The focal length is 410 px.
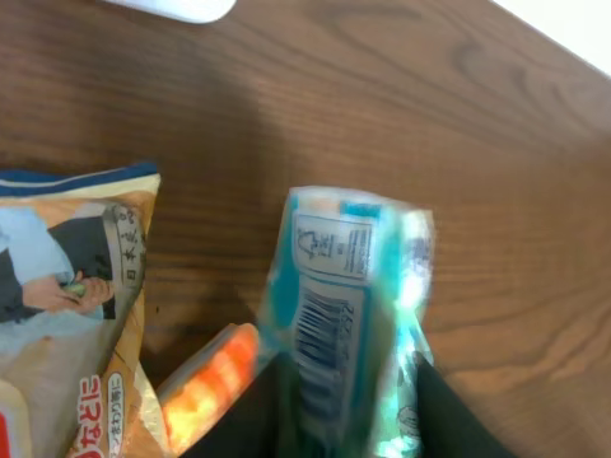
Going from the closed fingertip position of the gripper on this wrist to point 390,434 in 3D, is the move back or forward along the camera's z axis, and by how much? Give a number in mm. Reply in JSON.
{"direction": "back", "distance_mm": 18}

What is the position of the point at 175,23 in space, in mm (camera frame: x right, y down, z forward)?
(-62, -99, 203)

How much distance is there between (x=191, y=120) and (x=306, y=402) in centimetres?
15.1

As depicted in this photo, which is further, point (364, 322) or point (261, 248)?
point (261, 248)

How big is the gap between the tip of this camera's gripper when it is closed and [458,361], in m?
0.188

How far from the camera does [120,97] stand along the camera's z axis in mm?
183

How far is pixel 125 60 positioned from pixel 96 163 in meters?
0.050

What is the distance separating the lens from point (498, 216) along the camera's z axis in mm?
310

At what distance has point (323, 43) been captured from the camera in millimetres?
252

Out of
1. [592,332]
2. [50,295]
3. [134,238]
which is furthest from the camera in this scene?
[592,332]

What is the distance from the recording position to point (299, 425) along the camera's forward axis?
0.086 metres

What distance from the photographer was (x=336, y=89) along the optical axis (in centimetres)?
25.0

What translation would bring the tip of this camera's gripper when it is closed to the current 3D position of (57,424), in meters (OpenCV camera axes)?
(-0.063, 0.010, 0.003)

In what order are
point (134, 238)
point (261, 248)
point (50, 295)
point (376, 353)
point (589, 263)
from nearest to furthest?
point (376, 353)
point (50, 295)
point (134, 238)
point (261, 248)
point (589, 263)

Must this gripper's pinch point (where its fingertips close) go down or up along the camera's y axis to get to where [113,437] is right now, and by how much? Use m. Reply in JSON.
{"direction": "down", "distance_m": 0.020}

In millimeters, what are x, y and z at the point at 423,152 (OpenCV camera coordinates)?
(81, -53, 279)

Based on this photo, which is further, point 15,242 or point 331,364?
point 15,242

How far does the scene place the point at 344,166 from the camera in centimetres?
23.9

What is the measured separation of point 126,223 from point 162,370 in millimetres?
68

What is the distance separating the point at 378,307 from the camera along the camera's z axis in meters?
0.078

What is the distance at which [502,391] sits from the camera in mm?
268

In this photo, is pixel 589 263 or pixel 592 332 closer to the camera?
pixel 592 332

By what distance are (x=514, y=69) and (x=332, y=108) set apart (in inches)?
9.54

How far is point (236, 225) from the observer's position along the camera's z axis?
197 mm

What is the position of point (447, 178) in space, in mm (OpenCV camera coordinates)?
(101, -36, 287)

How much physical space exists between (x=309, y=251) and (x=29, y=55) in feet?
0.504

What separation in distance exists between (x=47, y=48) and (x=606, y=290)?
1.550ft
